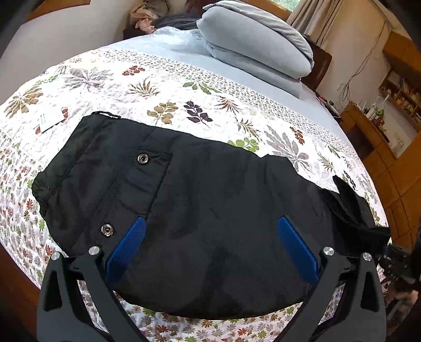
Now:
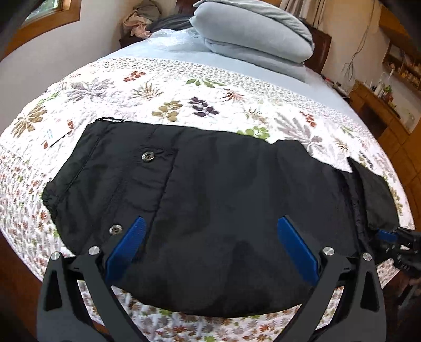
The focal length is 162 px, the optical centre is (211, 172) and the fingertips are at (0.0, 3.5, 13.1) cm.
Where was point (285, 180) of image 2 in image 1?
[272, 194]
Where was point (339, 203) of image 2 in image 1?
[320, 220]
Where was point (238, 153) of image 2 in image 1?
[229, 164]
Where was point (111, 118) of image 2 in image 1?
[108, 113]
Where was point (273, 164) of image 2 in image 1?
[262, 177]
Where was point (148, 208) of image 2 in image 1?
[140, 211]
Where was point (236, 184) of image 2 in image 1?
[225, 194]
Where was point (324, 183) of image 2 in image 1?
[308, 200]
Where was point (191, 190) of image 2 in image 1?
[182, 195]
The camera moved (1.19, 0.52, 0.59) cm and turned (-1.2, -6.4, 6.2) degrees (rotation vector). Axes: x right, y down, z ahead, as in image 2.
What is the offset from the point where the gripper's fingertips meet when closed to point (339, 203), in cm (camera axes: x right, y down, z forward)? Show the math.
Same point in image 1: (320, 220)
Lens distortion: too large to triangulate
Depth by eye ≈ 18.8 cm
Right of the camera ≈ 19.6 cm
Down from the camera ≈ 4.8 cm
From the fingertips = (right, down, depth) − fingertips = (19.6, 4.8, 18.8) − (0.0, 3.5, 13.1) = (19.6, 1.3, 5.7) cm
Between the fingers? no
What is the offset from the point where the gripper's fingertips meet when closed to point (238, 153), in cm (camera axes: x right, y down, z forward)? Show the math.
Same point in image 1: (229, 164)
Lens distortion: small
With the camera's turn undone = (229, 164) rotated by (1.2, 6.4, -6.2) degrees = (246, 157)
Shift in x = 246 − 238 = 8 px, too small to triangulate
Depth by eye ≈ 19.8 cm
Right of the camera = (x − centre x) × depth / focal length = (238 − 211) × 19.8 / 162 = 3.3 cm
Down from the camera = (y − centre y) × depth / focal length = (153 − 172) × 19.8 / 162 = -2.3 cm
From the fingertips = (right, down, depth) − fingertips = (3.3, -2.3, 19.8) − (0.0, 3.5, 13.1) = (3.3, -5.8, 6.7) cm
Between the fingers? no
